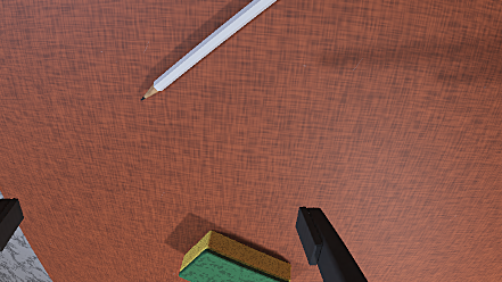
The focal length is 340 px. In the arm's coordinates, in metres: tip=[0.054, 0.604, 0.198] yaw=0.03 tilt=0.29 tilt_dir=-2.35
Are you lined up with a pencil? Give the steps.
Pencil: at (221, 34)
Spot straight below the gripper: (223, 48)
Offset right in the image ≈ -0.001 m
Offset up in the image ≈ 0.013 m
Image right, in the arm's axes = (cos(yaw), sin(yaw)) = (cos(0.03), sin(0.03)) = (1.000, 0.030)
Image up, in the arm's axes = (-sin(yaw), cos(yaw)) = (-0.030, 1.000)
Move = offset right × image right + offset up × image up = -0.001 × (1.000, 0.030) + 0.013 × (-0.030, 1.000) = (-0.001, 0.013) m
Target = tip + move = (0.054, 0.604) + (-0.001, 0.013) = (0.053, 0.617) m
Length of the move = √((-0.001)² + 0.013²) = 0.013 m
Lined up (within 0.02 m)? 0.013 < 0.02, so yes
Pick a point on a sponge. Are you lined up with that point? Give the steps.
Sponge: at (235, 270)
Spot straight below the gripper: (223, 48)
Offset right in the image ≈ 0.028 m
Offset up in the image ≈ -0.223 m
Image right, in the arm's axes = (cos(yaw), sin(yaw)) = (cos(0.03), sin(0.03)) = (1.000, 0.030)
Image up, in the arm's axes = (-sin(yaw), cos(yaw)) = (-0.030, 1.000)
Move = offset right × image right + offset up × image up = 0.028 × (1.000, 0.030) + (-0.223) × (-0.030, 1.000) = (0.035, -0.222) m
Target = tip + move = (0.054, 0.604) + (0.035, -0.222) = (0.089, 0.382) m
Length of the move = √(0.035² + (-0.222)²) = 0.225 m
Lined up (within 0.02 m)? 0.225 ≥ 0.02, so no
